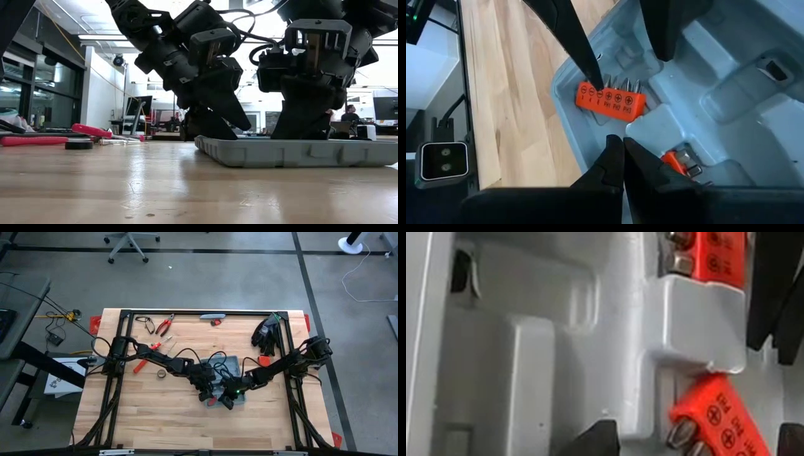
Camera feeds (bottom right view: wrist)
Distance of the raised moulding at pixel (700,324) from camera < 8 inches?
yes

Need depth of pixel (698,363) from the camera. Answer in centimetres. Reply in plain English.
From the lens, pixel (698,363) is about 12.4 centimetres away.

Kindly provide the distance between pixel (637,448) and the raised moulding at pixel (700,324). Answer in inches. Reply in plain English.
Measured point to point, pixel (637,448) and the raised moulding at pixel (700,324) are 1.4 inches apart.

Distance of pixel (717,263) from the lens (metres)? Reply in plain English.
Measured from the camera, pixel (717,263) is 0.134 metres away.

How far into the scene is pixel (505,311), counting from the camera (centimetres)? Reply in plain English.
From where the picture was taken, pixel (505,311) is about 11.3 centimetres away.

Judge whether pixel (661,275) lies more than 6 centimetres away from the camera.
yes

